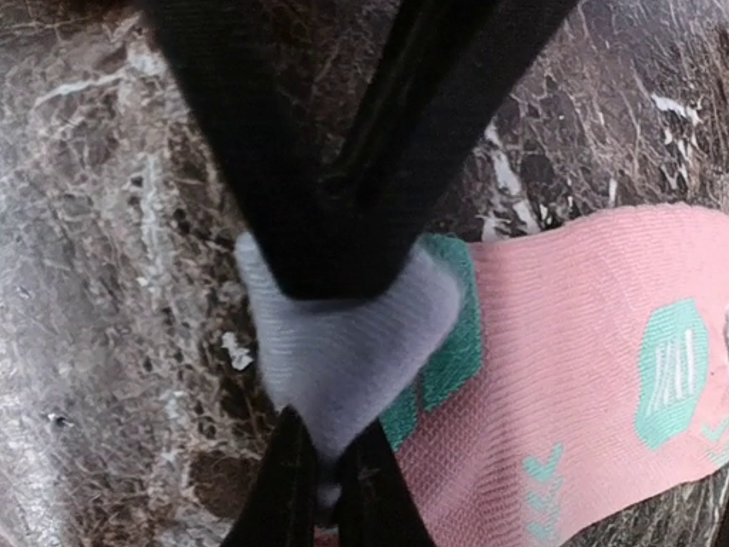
> Estimate how far point (622, 187) lies from point (343, 2) in the physical scene.
approx 0.105 m
> Estimate how far point (499, 222) lies from point (518, 490) in the physical scene.
approx 0.069 m
> Estimate how far point (145, 13) lies from point (709, 217) in the physical scene.
approx 0.197 m
